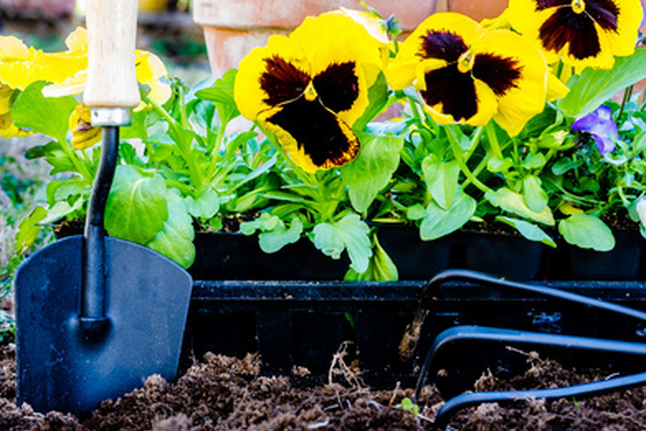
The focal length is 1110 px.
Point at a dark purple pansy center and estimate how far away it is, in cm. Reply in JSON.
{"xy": [313, 111], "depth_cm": 50.8}
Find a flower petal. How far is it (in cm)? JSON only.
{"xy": [513, 76], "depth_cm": 48.6}
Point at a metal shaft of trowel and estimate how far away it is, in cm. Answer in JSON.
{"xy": [98, 230], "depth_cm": 51.4}
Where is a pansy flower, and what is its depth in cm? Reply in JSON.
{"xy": [311, 88], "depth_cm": 50.1}
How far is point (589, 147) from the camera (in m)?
0.529
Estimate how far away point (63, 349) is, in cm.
51.0
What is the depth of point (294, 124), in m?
0.507
